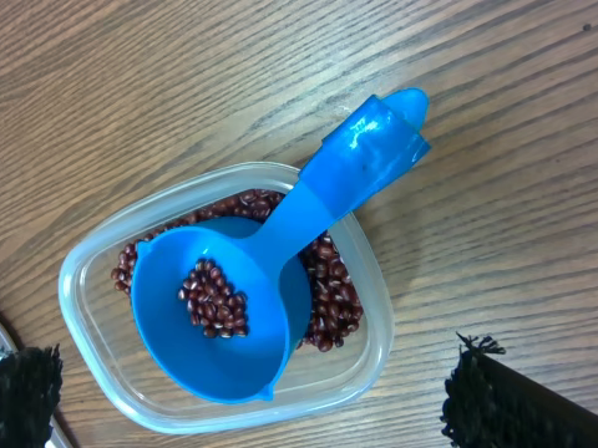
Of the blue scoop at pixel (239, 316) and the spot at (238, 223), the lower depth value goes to the spot at (238, 223).
